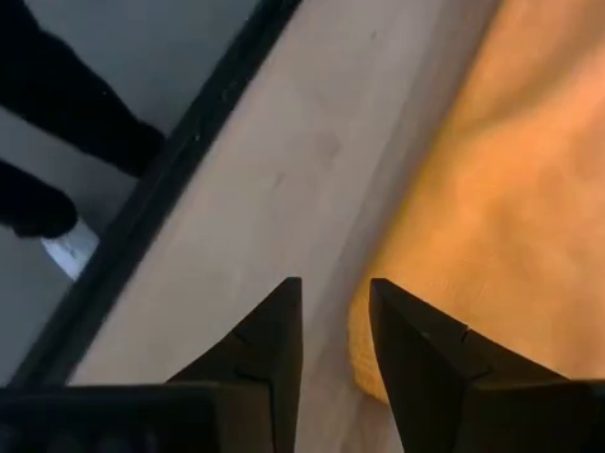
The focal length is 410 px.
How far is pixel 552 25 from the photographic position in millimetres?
194

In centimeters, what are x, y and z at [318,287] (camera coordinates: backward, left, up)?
(-15.3, -0.6, -2.3)

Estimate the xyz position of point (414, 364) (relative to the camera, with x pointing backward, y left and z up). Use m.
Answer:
(-0.077, -0.021, -0.026)

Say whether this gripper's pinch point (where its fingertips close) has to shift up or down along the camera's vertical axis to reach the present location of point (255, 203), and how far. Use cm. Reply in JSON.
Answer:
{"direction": "up", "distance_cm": 2.8}

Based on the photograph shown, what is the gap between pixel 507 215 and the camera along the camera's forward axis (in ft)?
0.523

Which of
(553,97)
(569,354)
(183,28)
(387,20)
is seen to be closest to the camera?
(569,354)

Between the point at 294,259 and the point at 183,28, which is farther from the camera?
the point at 183,28

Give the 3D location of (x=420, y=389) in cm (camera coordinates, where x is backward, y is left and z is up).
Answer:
(-7.5, -2.2, -3.0)

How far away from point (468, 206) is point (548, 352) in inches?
2.30

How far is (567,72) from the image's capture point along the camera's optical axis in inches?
7.15

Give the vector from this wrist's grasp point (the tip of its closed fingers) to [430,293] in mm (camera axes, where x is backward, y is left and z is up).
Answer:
(-38, -34, -6)

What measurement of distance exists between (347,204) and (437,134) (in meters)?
0.051

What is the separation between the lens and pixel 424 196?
0.523 ft

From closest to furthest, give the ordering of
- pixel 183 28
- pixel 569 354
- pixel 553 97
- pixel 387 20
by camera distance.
pixel 569 354, pixel 553 97, pixel 387 20, pixel 183 28

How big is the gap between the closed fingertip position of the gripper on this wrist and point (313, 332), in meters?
0.044

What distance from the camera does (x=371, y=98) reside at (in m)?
0.184

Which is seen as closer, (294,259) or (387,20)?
(294,259)

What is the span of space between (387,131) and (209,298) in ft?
0.333

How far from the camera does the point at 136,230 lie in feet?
0.541

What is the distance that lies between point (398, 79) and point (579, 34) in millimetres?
90

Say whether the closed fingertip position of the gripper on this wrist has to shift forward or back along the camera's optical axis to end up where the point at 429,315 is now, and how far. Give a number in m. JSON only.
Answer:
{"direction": "back", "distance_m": 0.027}

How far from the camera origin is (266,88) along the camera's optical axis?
0.189m

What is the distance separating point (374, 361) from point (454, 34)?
15.8 centimetres

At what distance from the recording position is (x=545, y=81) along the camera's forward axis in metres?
0.180

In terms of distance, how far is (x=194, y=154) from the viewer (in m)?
0.177

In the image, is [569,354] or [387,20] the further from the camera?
[387,20]

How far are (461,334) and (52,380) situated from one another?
0.464ft
